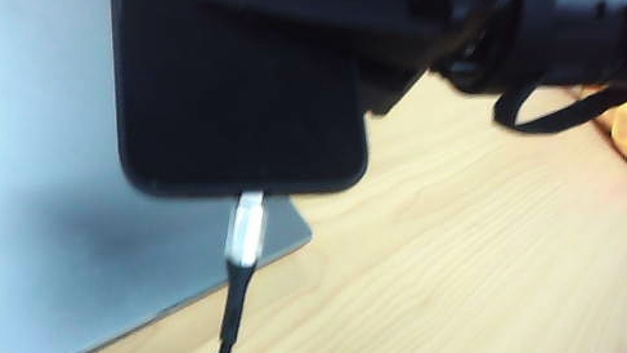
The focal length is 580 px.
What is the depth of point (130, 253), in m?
0.241
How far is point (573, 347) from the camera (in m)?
0.436
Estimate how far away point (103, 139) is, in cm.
26.5
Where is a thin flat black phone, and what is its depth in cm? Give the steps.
Position in the image: (231, 44)
Opposite edges: (115, 58), (329, 50)
Size in pixels = √((329 − 115)² + (58 − 50)²) = 214 px
Physical size ≈ 6.9 cm
Depth = focal length × physical size / size in pixels = 580 × 6.9 / 214 = 18.7 cm
